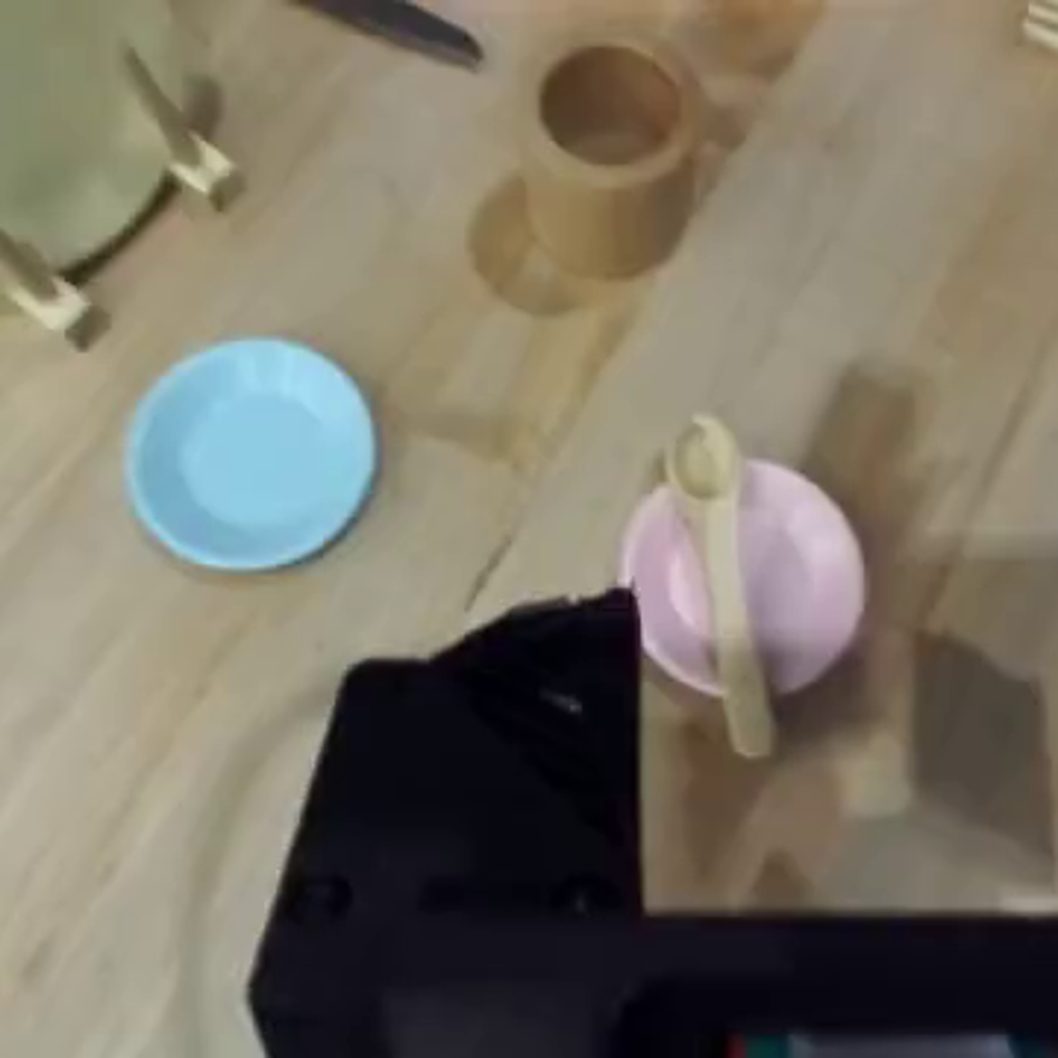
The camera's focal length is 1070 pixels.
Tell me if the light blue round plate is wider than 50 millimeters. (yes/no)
Yes
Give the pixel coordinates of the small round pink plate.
[800, 559]
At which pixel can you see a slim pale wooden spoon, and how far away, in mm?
[718, 583], 343 millimeters
